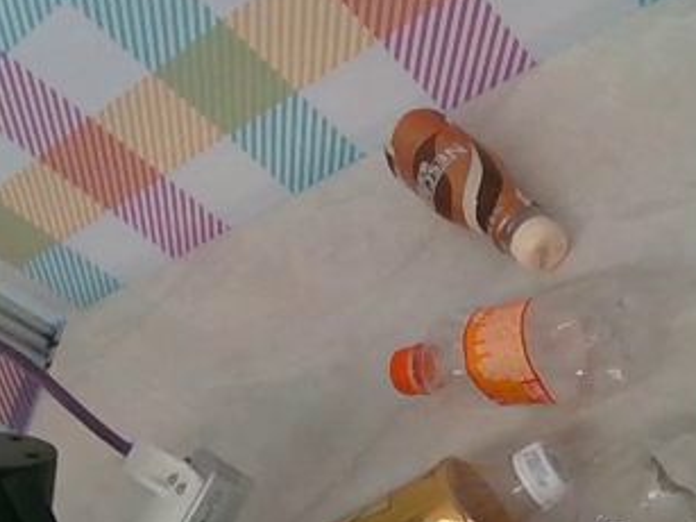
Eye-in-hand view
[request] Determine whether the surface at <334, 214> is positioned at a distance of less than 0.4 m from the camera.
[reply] Nope
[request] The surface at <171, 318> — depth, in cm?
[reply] 85.5 cm
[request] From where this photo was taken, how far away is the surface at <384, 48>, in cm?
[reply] 70.6 cm
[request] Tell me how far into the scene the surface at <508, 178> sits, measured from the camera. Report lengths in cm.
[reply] 58.1 cm
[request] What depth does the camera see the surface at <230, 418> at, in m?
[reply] 0.698 m
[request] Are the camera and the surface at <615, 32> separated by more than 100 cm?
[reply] Nope
